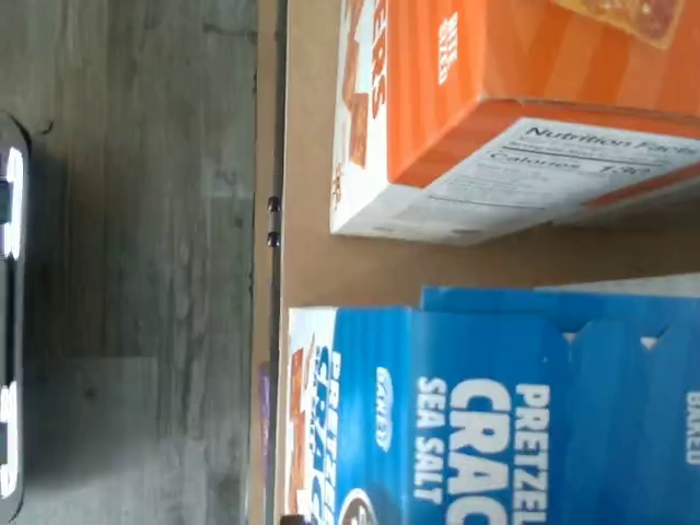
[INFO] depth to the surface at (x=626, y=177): 17 cm
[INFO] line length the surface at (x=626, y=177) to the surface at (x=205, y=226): 91 cm
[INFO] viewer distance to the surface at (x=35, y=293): 97 cm
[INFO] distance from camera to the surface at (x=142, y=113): 102 cm
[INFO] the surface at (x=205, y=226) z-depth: 103 cm
